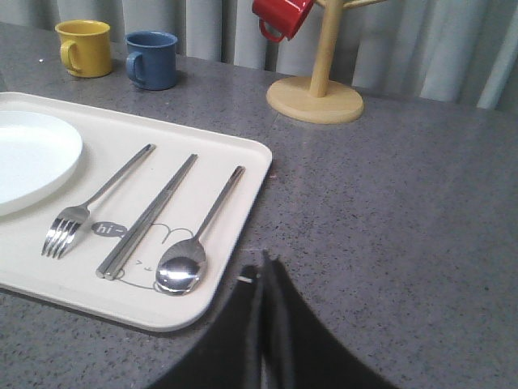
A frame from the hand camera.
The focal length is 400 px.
### I want a half-size crop that includes the part of the tray @ (130, 300). Which half do I discard, left or right?
right

### If a crop mistakenly cut the yellow mug out of the photo, which half was removed, left or right?
left

### If I push the yellow mug from its right side, will it move away from the centre or toward the centre of the photo?
away from the centre

